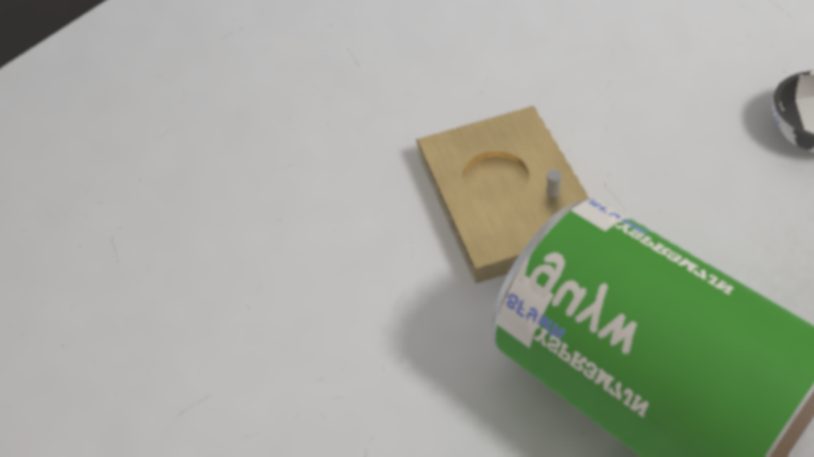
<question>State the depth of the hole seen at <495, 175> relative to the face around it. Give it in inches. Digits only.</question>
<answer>0.2</answer>
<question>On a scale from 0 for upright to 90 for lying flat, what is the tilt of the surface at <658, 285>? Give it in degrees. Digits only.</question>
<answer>90</answer>
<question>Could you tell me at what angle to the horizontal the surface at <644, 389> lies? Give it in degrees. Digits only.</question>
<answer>53</answer>
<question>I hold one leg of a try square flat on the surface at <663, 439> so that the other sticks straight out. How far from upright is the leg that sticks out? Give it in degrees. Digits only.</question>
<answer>73</answer>
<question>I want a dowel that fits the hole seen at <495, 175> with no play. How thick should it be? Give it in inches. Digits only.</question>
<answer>1.3</answer>
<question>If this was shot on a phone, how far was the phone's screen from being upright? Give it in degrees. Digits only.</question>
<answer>52</answer>
